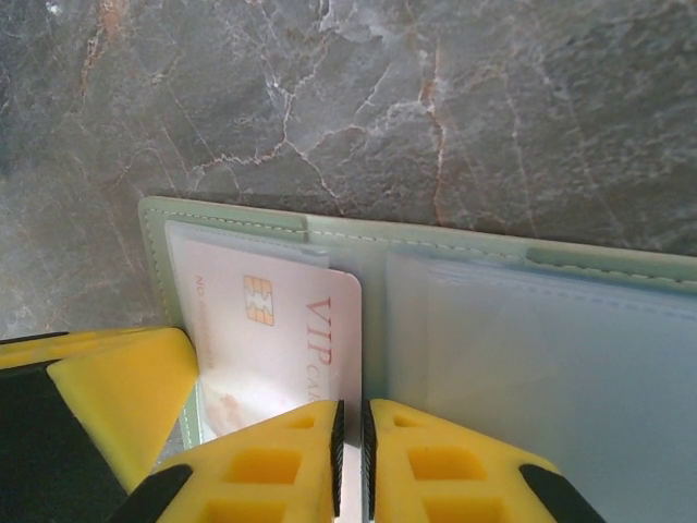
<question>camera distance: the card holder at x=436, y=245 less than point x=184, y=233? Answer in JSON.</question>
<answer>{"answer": true}</answer>
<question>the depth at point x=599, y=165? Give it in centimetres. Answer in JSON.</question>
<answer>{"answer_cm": 6.3}</answer>
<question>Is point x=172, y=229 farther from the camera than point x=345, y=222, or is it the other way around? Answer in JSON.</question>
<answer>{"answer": "point x=172, y=229"}</answer>
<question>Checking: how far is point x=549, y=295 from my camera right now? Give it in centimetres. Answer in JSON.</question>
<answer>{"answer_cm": 6.9}</answer>
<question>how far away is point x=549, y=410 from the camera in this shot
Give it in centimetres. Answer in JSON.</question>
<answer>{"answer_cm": 7.3}</answer>
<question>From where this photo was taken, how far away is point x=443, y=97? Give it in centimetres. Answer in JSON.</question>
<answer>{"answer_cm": 7.1}</answer>
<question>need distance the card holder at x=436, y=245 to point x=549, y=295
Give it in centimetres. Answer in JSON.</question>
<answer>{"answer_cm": 2.1}</answer>
